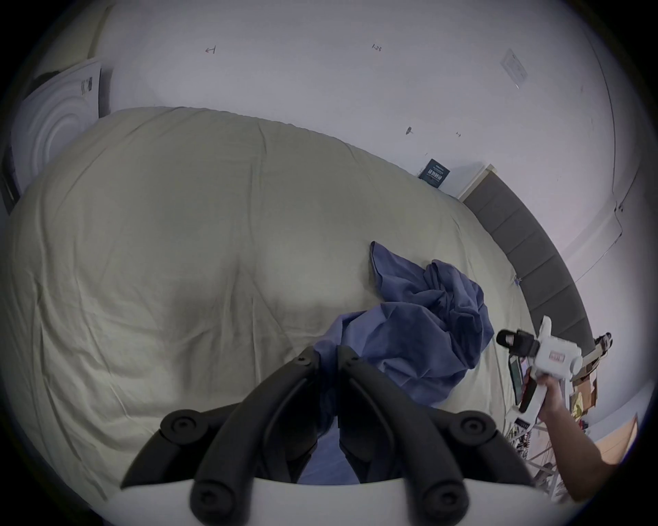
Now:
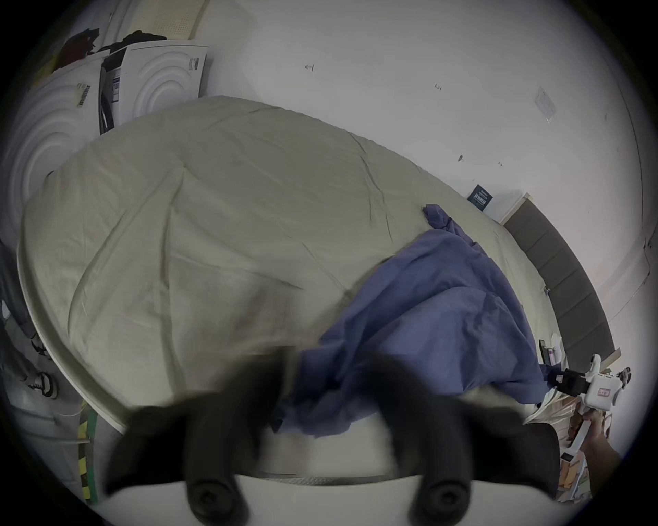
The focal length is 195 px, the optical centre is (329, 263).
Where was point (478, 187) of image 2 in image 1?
[432, 162]
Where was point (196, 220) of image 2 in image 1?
out of view
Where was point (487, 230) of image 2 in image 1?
[443, 224]
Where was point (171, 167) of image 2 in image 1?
out of view
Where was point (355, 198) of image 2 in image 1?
[198, 280]
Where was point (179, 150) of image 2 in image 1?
out of view
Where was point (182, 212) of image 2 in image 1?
out of view
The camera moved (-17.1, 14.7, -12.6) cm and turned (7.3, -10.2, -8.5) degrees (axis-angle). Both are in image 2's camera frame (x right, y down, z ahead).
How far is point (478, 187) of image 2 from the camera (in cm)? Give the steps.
Match in image 1: (432, 162)
Lens distortion: too large to triangulate
Depth by eye ≈ 97.2 cm
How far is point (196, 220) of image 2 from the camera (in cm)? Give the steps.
Match in image 1: out of view, so can't triangulate
Depth by eye ≈ 19.3 cm
